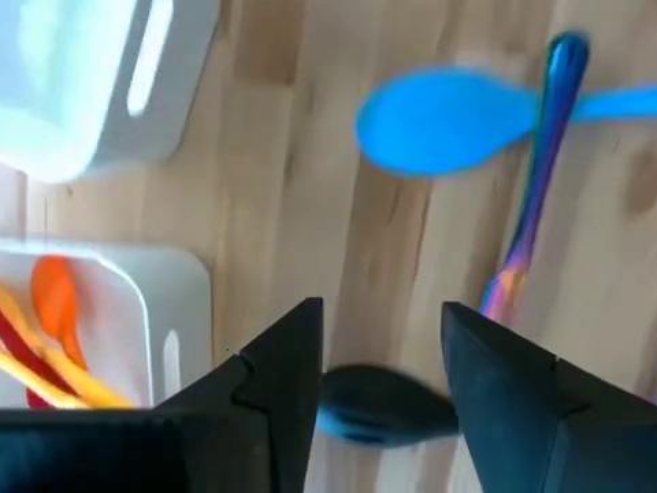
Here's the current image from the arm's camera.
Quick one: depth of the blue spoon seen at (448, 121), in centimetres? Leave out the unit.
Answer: 23.8
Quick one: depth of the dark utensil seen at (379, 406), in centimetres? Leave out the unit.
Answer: 26.2
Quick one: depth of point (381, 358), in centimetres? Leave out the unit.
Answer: 27.1
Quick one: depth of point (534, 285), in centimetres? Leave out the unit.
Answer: 24.6
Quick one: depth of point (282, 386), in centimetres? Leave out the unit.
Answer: 6.6
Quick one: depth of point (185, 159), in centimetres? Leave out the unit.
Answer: 27.9
